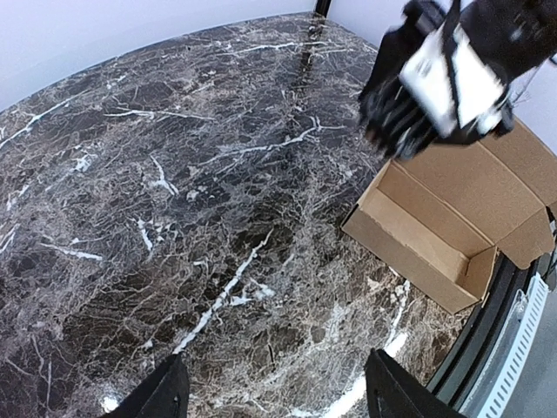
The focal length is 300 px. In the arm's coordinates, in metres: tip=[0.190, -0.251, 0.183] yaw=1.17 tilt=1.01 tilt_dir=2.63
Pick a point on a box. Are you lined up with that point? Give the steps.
Box: at (436, 215)
Spot straight below the gripper: (243, 379)
Error right in the picture ≈ 0.232 m
Error up in the picture ≈ 0.174 m
Picture right, in the arm's axes = (cos(yaw), sin(yaw)) = (cos(1.17), sin(1.17)) = (0.390, 0.921)
Picture up, in the arm's axes = (-sin(yaw), cos(yaw)) = (-0.921, 0.390)
Move = error right × picture right + error up × picture up = 0.232 × (0.390, 0.921) + 0.174 × (-0.921, 0.390) = (-0.070, 0.282) m
Goal = tip + move = (0.190, -0.251) + (-0.070, 0.282) = (0.120, 0.031) m
Length of the move = √((-0.070)² + 0.282²) = 0.291 m
Lined up (within 0.02 m)? 0.291 ≥ 0.02, so no
